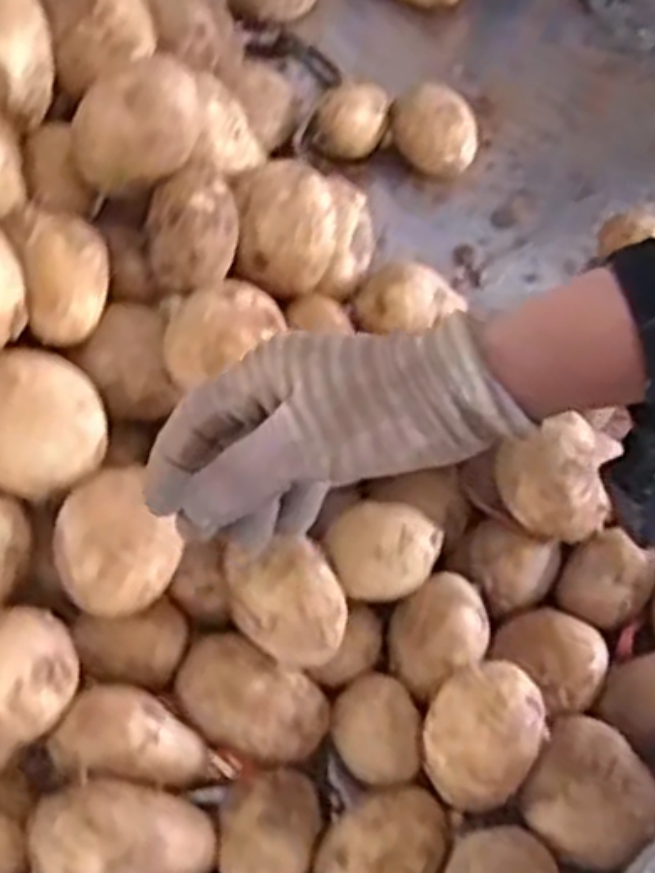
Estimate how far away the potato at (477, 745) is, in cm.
53.0
